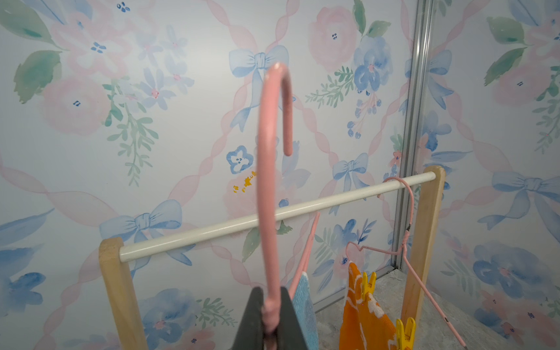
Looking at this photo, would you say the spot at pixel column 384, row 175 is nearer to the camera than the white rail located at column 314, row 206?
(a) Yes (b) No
b

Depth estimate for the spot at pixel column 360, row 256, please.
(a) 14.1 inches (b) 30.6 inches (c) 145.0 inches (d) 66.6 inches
b

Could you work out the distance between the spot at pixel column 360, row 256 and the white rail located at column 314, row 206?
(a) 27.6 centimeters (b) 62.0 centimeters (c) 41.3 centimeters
b

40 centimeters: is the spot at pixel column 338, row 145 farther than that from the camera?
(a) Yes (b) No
a

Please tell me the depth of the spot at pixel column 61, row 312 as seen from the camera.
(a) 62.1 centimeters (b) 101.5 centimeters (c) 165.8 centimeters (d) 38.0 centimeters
d

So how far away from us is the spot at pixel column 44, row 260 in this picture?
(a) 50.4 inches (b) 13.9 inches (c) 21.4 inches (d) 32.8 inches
b

